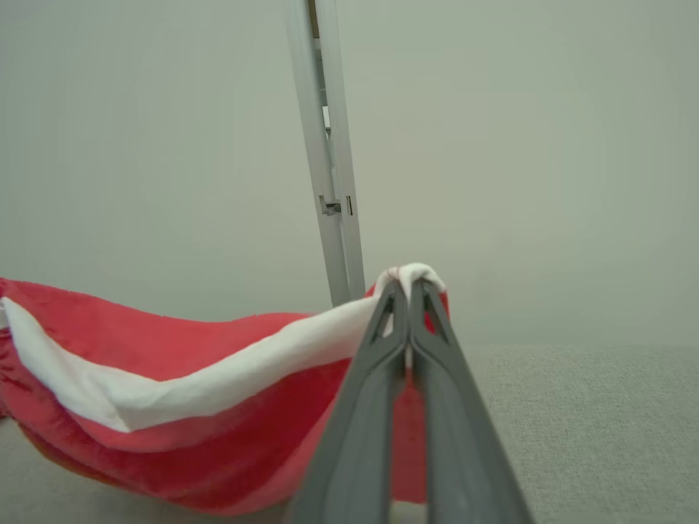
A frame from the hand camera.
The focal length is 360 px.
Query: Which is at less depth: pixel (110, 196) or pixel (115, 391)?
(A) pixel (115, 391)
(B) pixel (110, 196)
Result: A
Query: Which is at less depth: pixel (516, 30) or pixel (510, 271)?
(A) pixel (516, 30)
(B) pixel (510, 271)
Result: A
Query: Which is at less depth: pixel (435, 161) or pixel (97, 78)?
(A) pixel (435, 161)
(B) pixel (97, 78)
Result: A
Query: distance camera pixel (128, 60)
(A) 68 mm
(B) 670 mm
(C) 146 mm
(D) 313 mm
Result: B
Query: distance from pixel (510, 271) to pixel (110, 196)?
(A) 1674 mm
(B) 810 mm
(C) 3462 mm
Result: B
